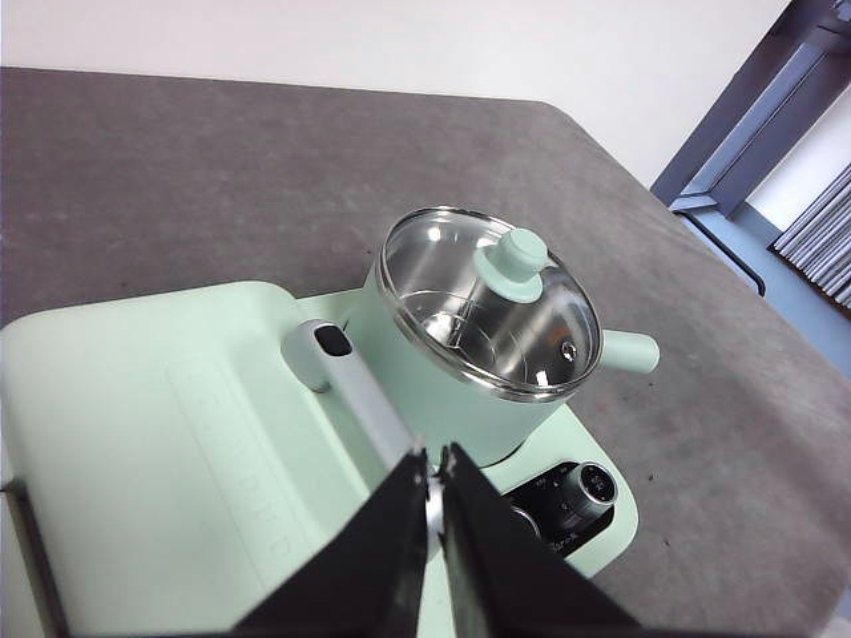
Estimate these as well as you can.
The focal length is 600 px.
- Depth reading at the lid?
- 38.2 cm
